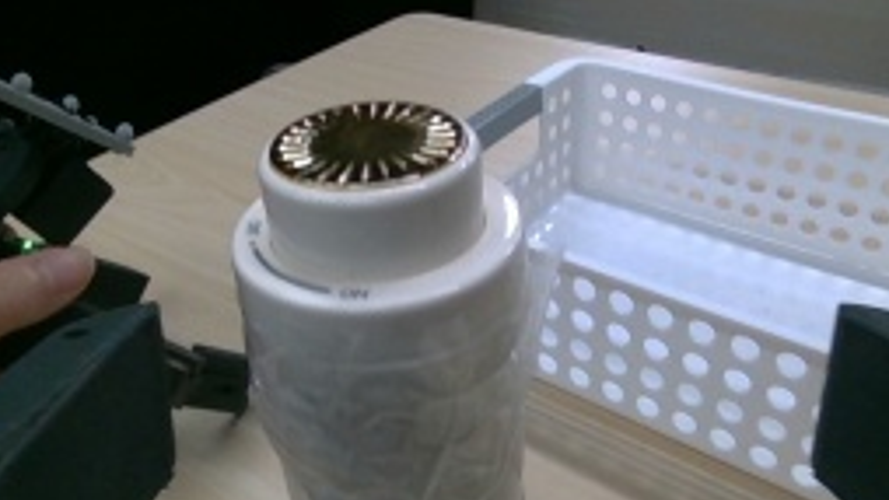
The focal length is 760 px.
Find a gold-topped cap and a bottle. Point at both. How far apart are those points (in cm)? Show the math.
Gold-topped cap: at (369, 145), depth ≈ 10.7 cm
Bottle: at (386, 379), depth ≈ 10.5 cm
Difference across the image ≈ 3.3 cm
Depth difference = 10.7 - 10.5 = 0.2 cm
Distance = √(difference across the image² + depth difference²) = √(3.3² + 0.2²) = 3.3 cm
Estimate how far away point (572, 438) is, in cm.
29.5
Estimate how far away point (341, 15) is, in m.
1.444
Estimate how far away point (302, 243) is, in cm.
10.2
